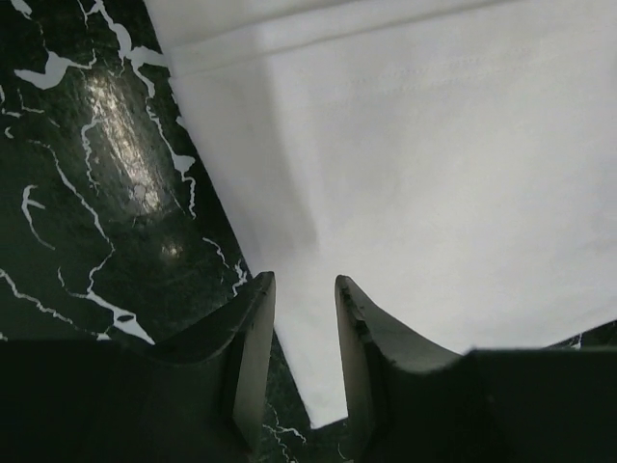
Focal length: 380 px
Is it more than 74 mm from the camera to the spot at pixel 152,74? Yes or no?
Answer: Yes.
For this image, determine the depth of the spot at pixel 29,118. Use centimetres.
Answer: Looks like 12.5 cm.
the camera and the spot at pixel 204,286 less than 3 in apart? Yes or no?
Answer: No.
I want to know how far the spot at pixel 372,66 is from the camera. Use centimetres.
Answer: Looks like 13.7 cm.
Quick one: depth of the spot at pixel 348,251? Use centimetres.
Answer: Estimated at 18.0 cm.
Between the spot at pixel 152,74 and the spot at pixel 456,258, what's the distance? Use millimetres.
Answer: Looks like 160 mm.
